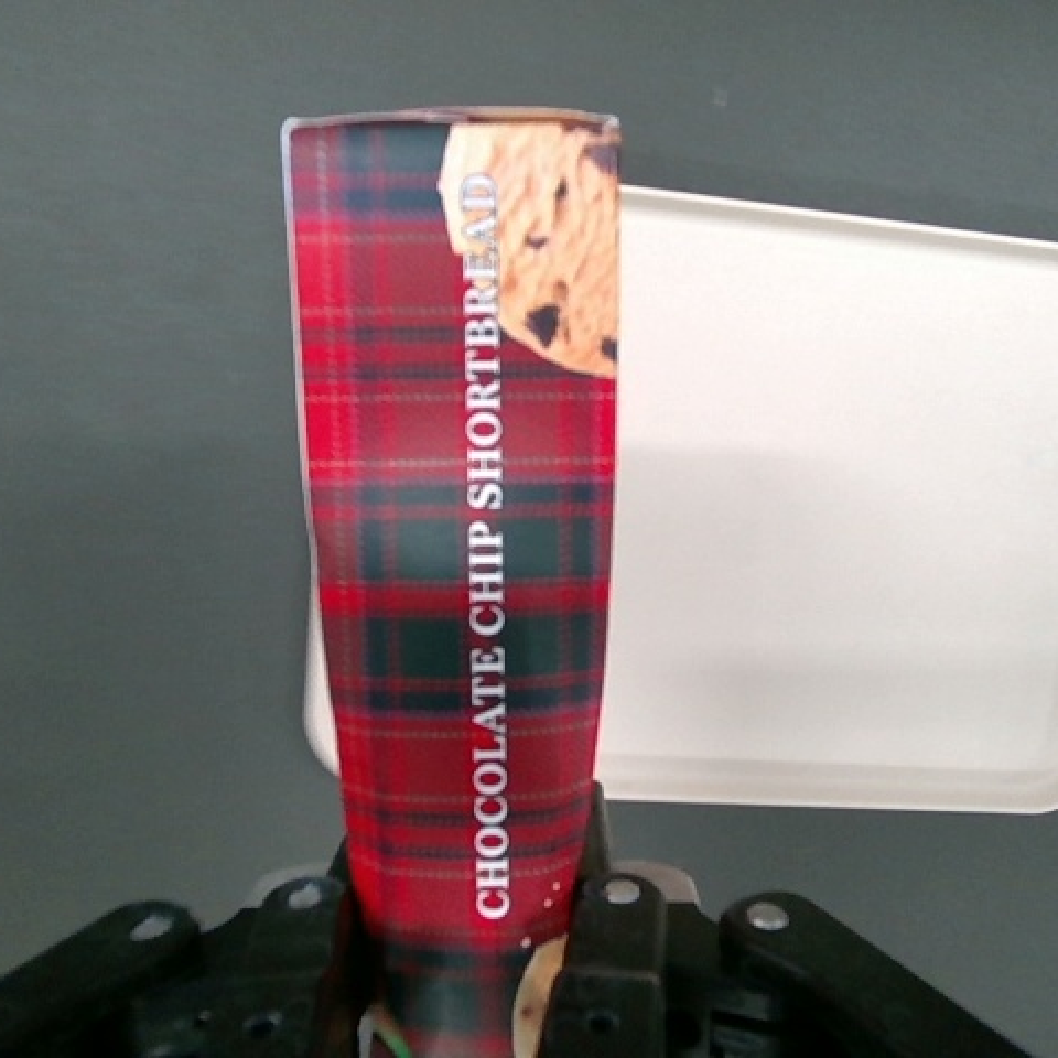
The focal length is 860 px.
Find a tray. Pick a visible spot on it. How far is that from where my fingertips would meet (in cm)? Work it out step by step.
Where the fingertips would meet: pixel (476, 814), depth ≈ 16.3 cm
Tray: pixel (887, 530), depth ≈ 40.3 cm
Forward = object depth - fingertip depth = 40.3 - 16.3 = 24.0 cm
Right of the fingertips ≈ 17.6 cm
Down from the fingertips ≈ -5.7 cm
Distance = √(forward² + right² + down²) = √(24.0² + 17.6² + (-5.7)²) = 30.3 cm
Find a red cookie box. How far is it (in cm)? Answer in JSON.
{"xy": [468, 554], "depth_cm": 10.2}
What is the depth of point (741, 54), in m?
0.37
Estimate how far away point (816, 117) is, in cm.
37.7
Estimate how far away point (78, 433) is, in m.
0.36
